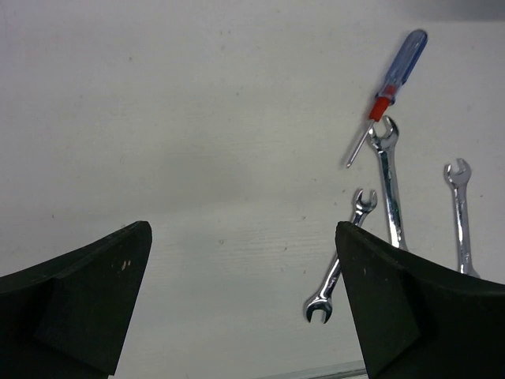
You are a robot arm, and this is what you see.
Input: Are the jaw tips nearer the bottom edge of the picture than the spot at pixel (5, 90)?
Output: Yes.
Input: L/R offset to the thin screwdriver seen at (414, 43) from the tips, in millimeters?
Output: Just about 167 mm right.
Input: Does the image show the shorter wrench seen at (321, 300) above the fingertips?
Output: No.
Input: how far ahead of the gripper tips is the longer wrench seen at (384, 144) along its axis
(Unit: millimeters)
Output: 159 mm ahead.
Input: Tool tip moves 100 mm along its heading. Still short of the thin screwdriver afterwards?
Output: yes
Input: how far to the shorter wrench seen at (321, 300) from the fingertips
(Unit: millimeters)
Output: 205 mm.
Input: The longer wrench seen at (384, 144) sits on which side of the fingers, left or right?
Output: Right, as far as I can tell.
